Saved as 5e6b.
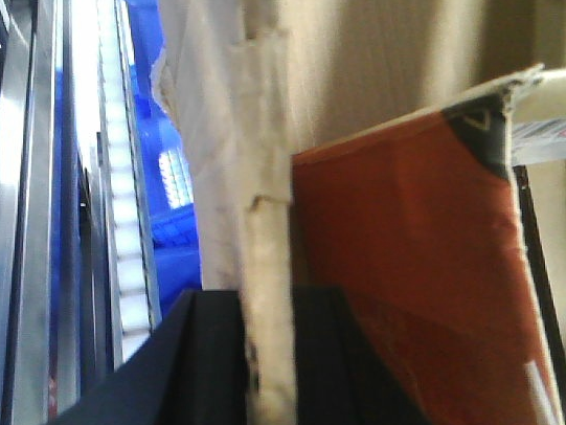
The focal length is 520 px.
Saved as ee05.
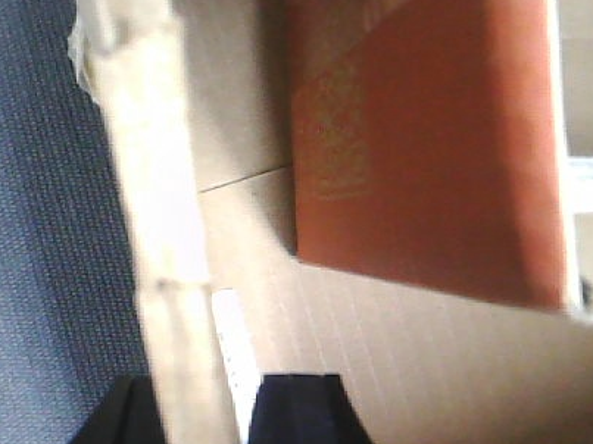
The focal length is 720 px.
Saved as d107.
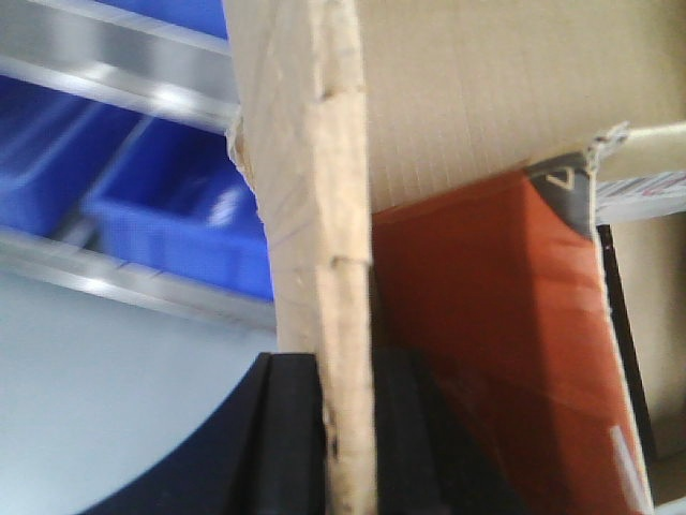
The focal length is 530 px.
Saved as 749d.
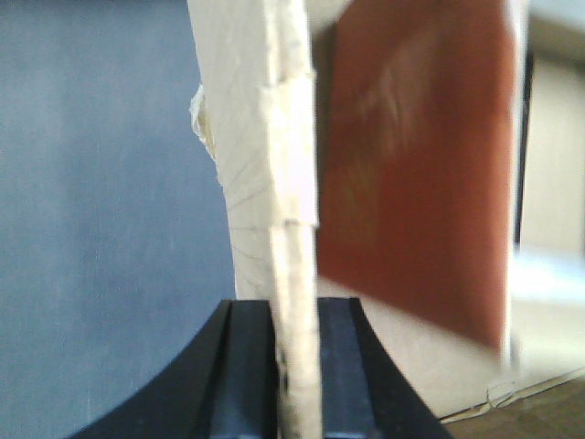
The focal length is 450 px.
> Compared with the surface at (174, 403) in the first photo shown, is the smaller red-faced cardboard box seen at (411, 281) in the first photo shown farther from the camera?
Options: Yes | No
Yes
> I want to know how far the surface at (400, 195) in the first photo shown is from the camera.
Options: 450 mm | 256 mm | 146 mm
146 mm
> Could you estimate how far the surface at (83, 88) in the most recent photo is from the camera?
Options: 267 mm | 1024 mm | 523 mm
523 mm
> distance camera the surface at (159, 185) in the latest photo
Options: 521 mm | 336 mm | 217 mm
521 mm
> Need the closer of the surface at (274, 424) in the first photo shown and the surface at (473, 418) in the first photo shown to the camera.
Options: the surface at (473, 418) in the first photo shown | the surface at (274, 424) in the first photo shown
the surface at (274, 424) in the first photo shown
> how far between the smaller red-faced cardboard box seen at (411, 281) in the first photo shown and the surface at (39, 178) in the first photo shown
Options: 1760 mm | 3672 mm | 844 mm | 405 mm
405 mm
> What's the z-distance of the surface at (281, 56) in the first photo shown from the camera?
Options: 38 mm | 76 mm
76 mm
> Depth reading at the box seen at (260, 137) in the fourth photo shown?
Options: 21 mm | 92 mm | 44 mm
92 mm
